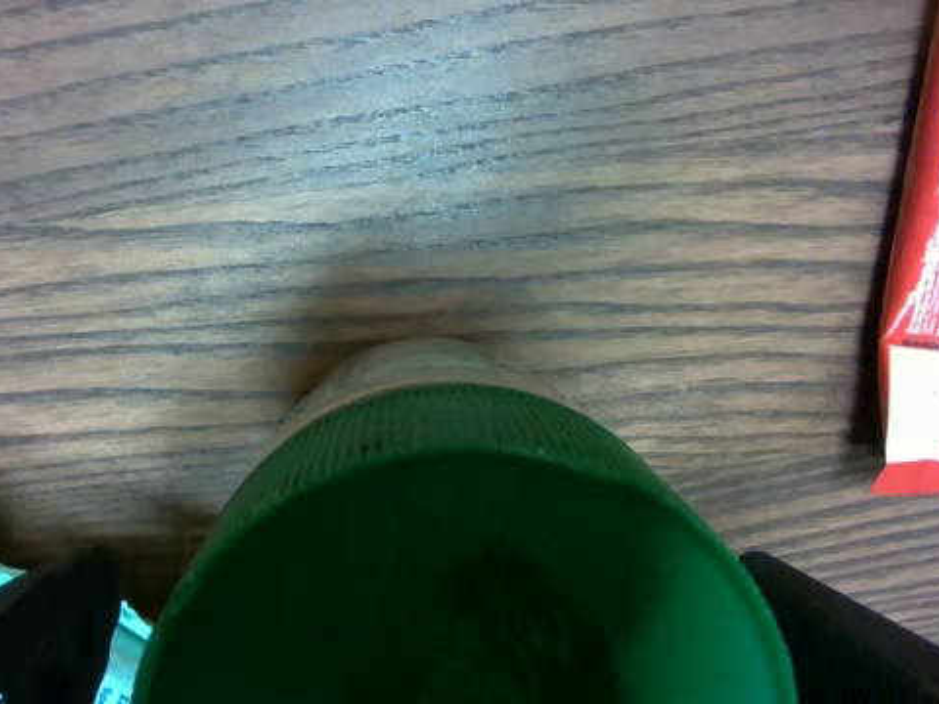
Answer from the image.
Q1. my fingertips and the round green cup at (456, 556), less than 2.8 cm apart? (Y/N)
A1. N

